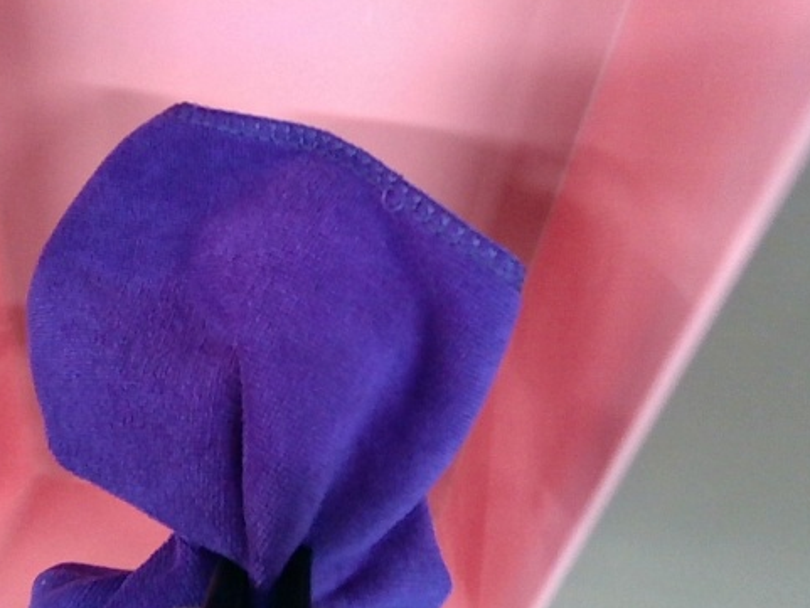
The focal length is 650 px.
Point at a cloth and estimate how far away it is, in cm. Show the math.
Pixel: (268, 332)
Edges: (34, 378), (437, 477)
Span in pixels = √((437 - 34)² + (477 - 378)²) = 415 px
Physical span ≈ 9.8 cm
Distance = focal length × physical span / span in pixels = 650 × 9.8 / 415 = 15.3 cm
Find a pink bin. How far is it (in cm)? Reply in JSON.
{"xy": [617, 105], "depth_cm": 21.8}
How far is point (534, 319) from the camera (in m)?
0.27
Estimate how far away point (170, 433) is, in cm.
14.6
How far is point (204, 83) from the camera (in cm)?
23.5
